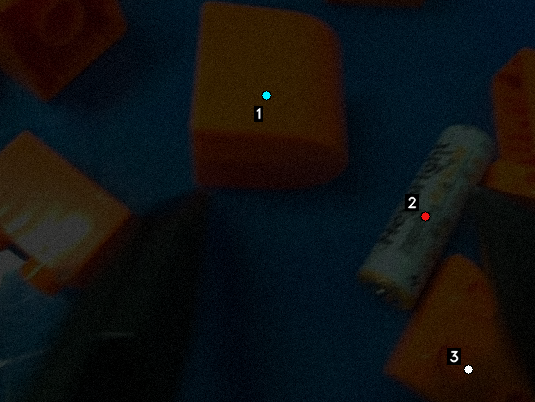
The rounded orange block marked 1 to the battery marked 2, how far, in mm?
46
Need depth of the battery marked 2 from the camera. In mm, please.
102
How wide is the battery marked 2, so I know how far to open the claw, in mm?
14
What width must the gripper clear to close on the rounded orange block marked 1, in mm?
33
